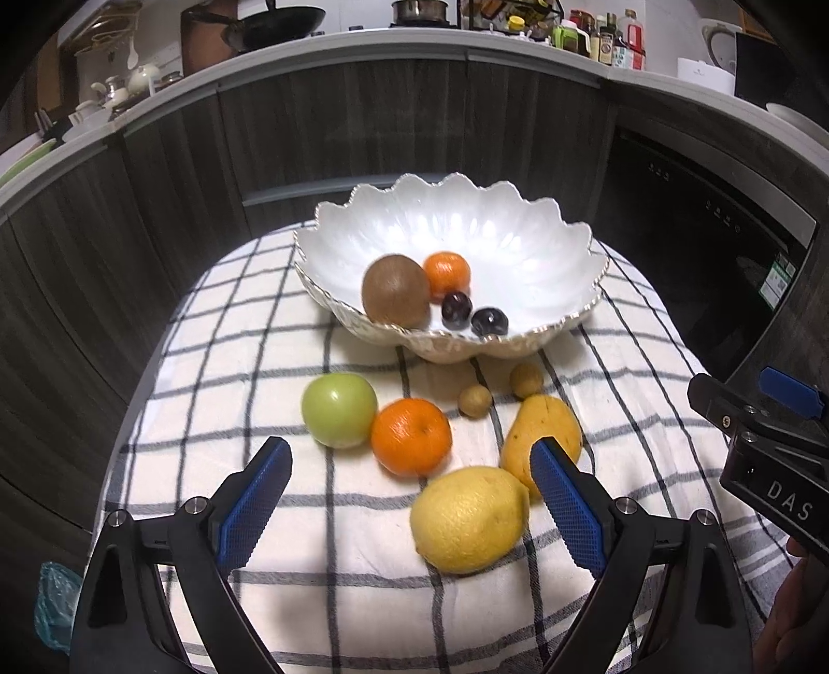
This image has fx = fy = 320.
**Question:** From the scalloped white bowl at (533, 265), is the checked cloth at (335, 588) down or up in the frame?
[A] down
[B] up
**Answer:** [A] down

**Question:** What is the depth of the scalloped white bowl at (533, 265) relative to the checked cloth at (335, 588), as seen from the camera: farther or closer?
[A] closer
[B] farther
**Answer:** [B] farther

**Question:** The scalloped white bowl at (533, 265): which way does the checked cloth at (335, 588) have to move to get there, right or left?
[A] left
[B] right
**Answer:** [B] right

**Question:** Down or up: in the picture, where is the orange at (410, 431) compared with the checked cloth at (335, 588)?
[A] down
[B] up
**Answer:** [B] up

